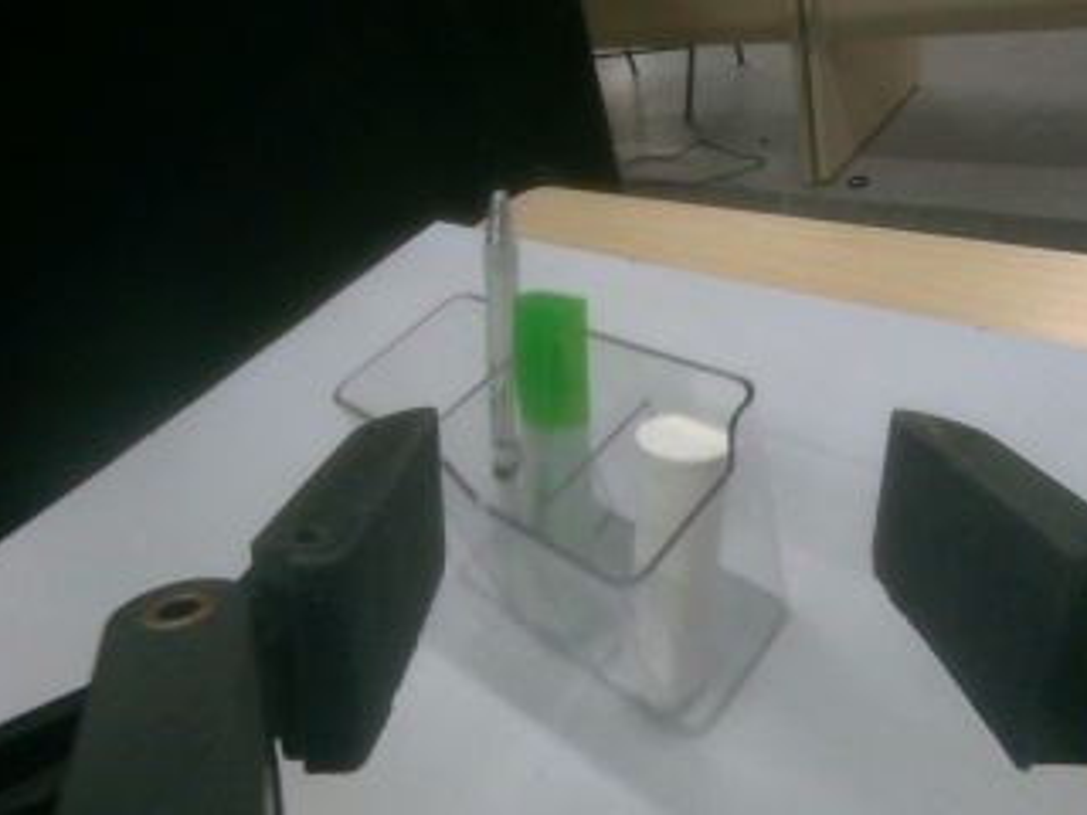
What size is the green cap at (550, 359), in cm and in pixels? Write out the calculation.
Physical size ≈ 4.1 cm
Edges: (548, 292), (553, 425)
Apparent size = √((553 - 548)² + (425 - 292)²) = 133 px
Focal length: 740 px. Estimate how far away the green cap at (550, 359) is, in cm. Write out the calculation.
Distance from the camera = focal length · physical size / apparent size = 740 · 4.1 / 133 = 22.8 cm
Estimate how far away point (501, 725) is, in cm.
25.1
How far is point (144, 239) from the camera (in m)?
0.948
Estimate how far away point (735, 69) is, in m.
2.438
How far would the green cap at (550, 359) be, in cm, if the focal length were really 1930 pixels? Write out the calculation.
Distance from the camera = focal length · physical size / apparent size = 1930 · 4.1 / 133 = 59.5 cm
